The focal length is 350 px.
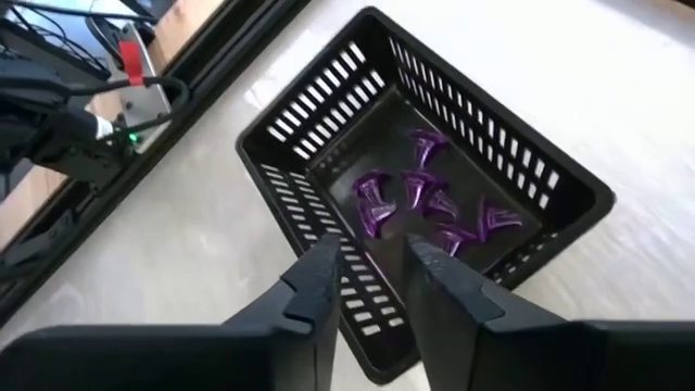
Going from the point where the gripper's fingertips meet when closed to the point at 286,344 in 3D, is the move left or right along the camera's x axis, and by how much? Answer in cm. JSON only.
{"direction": "left", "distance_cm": 1.6}

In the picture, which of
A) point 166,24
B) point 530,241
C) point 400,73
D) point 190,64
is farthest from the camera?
point 166,24

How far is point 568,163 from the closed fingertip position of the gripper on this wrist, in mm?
78

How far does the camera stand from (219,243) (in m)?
0.27

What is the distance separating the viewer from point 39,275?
0.36 metres

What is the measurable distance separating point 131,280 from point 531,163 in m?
0.32

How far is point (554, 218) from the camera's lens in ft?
0.52

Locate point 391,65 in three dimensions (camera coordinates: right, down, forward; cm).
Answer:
(2.9, -7.9, 21.5)

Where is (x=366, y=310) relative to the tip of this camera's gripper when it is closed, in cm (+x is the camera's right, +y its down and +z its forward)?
(0.0, 3.5, 5.6)

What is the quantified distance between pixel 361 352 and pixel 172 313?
0.643ft

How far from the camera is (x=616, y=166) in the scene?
166mm

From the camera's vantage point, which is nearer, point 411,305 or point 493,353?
point 493,353

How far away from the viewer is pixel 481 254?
0.18 meters

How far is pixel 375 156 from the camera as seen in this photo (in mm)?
224

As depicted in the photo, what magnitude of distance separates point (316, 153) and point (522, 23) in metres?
0.15

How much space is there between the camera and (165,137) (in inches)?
13.03

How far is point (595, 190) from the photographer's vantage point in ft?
0.39

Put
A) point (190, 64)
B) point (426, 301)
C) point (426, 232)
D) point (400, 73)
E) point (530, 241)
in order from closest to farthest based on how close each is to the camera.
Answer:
point (426, 301) → point (530, 241) → point (426, 232) → point (400, 73) → point (190, 64)

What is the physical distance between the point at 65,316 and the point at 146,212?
0.14 meters

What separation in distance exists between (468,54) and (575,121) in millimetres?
75

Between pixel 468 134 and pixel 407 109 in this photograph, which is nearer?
pixel 468 134

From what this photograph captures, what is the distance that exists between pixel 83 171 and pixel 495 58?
342 millimetres

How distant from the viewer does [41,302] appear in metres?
0.37

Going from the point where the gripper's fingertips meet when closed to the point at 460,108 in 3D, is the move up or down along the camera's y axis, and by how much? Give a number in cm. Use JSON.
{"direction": "up", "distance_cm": 6.0}

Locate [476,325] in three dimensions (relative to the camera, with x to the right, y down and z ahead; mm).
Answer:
(23, 23, 62)

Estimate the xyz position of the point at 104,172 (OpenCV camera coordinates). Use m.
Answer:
(-0.218, -0.020, 0.318)

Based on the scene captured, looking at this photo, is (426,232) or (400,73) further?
(400,73)
